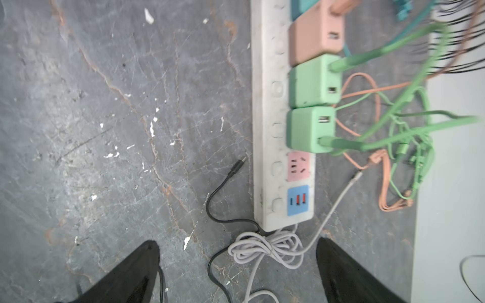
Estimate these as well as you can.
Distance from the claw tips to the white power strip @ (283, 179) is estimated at 12.5 cm.
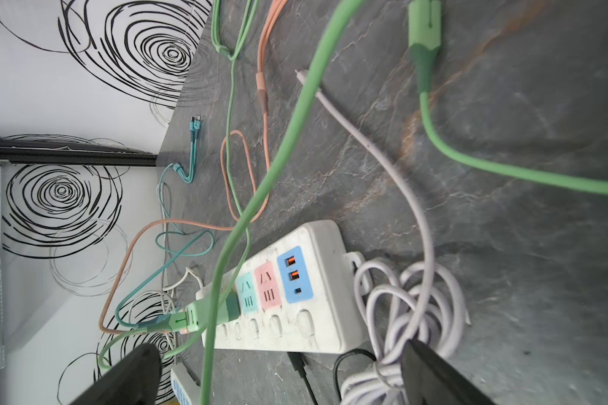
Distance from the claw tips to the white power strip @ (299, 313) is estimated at 9.1 cm.
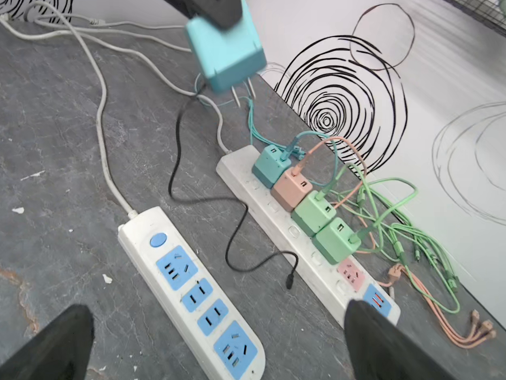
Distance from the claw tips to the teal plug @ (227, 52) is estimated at 13.5 cm.
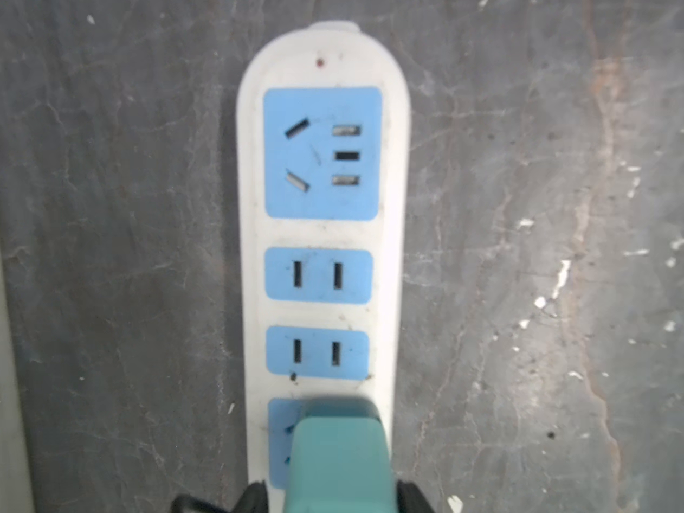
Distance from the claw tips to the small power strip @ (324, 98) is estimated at 10.0 cm.
